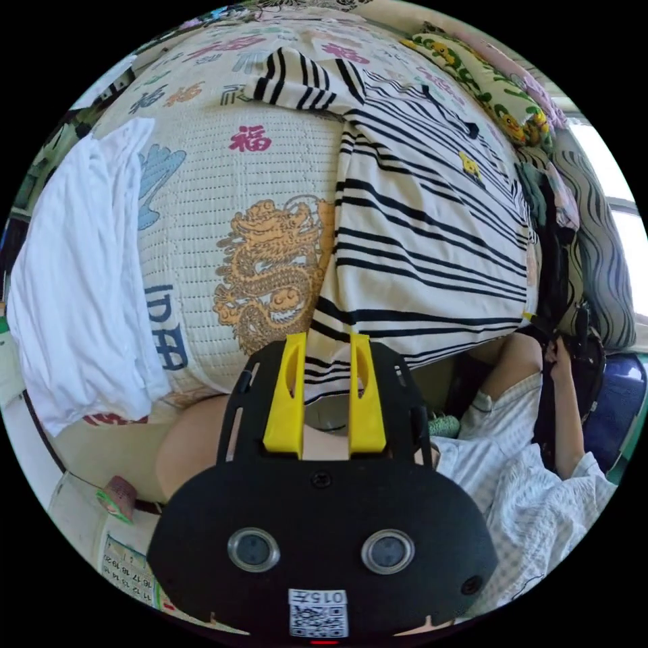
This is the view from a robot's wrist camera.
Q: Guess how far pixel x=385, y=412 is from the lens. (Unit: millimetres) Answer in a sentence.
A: I'd estimate 71 millimeters.
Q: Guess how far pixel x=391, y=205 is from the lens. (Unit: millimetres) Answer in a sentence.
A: I'd estimate 177 millimeters.
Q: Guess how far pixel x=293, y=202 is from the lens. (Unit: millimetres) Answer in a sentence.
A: I'd estimate 149 millimeters.
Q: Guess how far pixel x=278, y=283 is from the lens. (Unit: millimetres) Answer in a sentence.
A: I'd estimate 158 millimeters.
